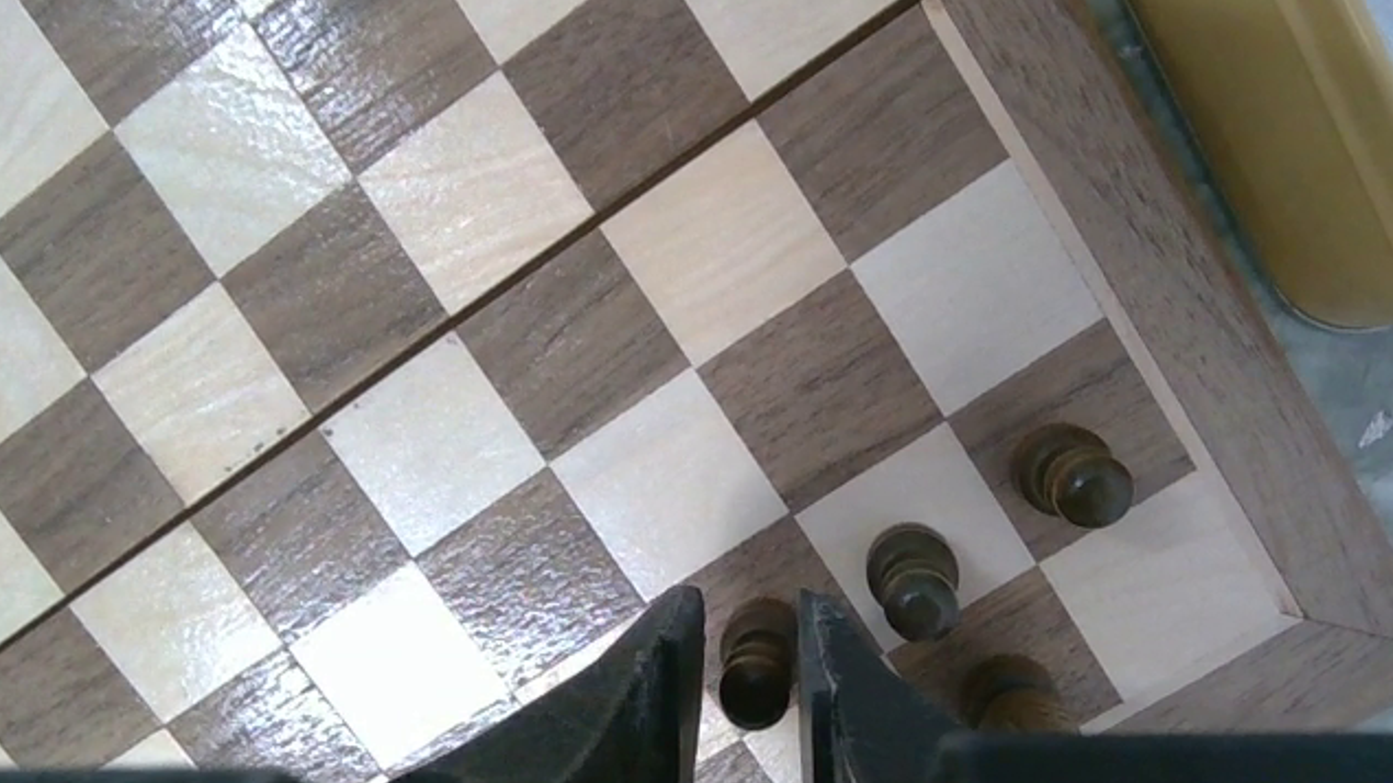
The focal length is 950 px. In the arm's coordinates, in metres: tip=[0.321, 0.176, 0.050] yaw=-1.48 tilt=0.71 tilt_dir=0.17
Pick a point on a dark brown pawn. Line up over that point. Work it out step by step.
Dark brown pawn: pixel (760, 632)
Going straight down, the gripper lands at: (762, 586)
Error right in the image: about 0.001 m
Error up in the image: about -0.005 m
Image right, in the arm's axes = (cos(yaw), sin(yaw)) = (cos(-1.48), sin(-1.48)) = (0.091, -0.996)
Image up, in the arm's axes = (-sin(yaw), cos(yaw)) = (0.996, 0.091)
Move = error right * image right + error up * image up = 0.001 * (0.091, -0.996) + (-0.005) * (0.996, 0.091) = (-0.005, -0.001) m
New position = tip + move = (0.321, 0.176) + (-0.005, -0.001) = (0.316, 0.175) m
Length of the move = sqrt((-0.005)^2 + (-0.001)^2) = 0.005 m
Lined up before moving (within 0.02 m)? 0.005 < 0.02, so yes
